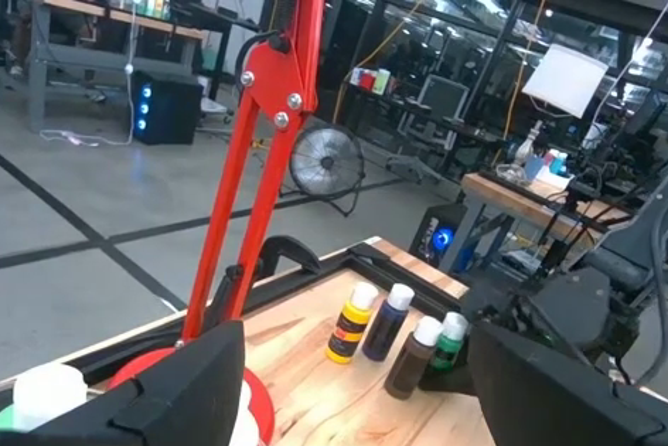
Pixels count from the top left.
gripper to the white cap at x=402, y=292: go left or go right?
right
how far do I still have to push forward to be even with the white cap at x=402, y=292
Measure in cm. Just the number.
40.5
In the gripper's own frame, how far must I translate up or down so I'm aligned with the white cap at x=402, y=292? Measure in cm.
down: 16.8
